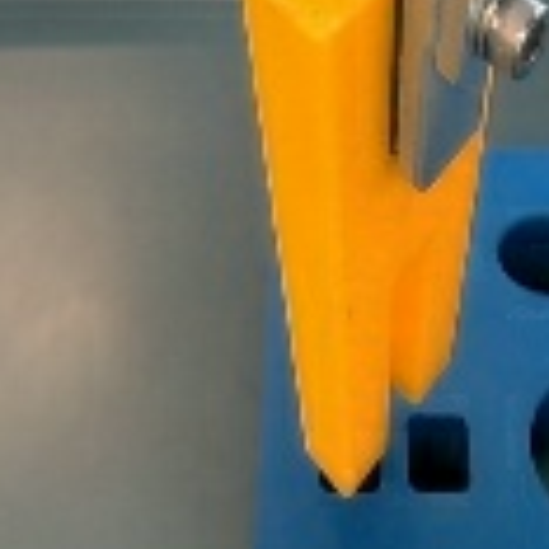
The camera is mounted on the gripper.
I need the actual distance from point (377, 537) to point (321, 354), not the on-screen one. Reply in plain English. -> It's about 4 inches.
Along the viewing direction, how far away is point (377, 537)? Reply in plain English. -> The camera is 10 inches from point (377, 537).
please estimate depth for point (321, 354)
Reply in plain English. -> Roughly 7 inches from the viewpoint.
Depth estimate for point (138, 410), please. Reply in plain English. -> The camera is 13 inches from point (138, 410).
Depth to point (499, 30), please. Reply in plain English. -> About 4 inches.
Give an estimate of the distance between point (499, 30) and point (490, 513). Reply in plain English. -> The distance is about 7 inches.
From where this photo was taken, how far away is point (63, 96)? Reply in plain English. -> 17 inches, roughly.
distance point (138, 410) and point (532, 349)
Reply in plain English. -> It's about 7 inches.
